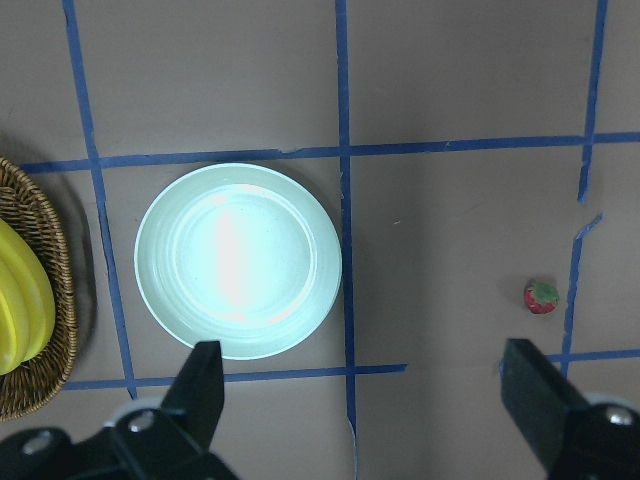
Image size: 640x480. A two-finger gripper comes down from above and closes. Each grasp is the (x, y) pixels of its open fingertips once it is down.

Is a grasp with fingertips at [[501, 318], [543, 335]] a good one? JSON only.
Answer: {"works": false, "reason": "misses"}

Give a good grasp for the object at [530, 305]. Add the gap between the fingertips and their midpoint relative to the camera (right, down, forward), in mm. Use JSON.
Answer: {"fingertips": [[521, 315], [557, 277]], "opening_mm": 55, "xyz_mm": [221, 61, 491]}

